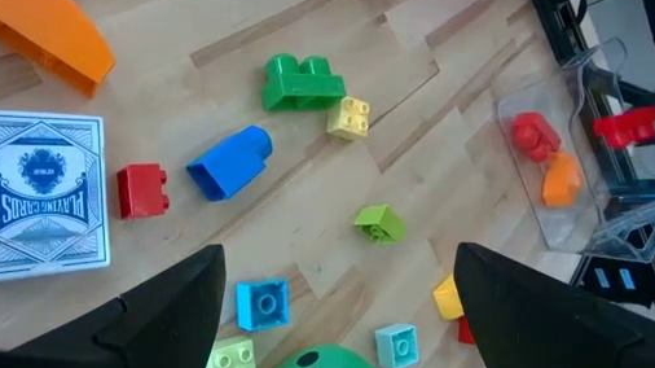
Give me the range from the camera to the blue brick at (228, 161). Give it in centimeters.
28.2
By what amount is the point at (532, 46) deeper than the small red brick at (141, 189) (centimeters)?
38.0
In this picture, how far from the camera is the point at (464, 175) (centimeters)?
49.0
How far apart are the small red brick at (141, 189) and the playing card at (36, 189) in real space, point to point (centimeters)?
5.5
depth of the playing card at (36, 189)
Give it in centimeters.
22.3
Give me the direct distance from the point at (196, 227) to the blue brick at (228, 161). Give it in centimeters.
5.5
What's the range from the camera to the point at (653, 22) (centimeters)?
93.7
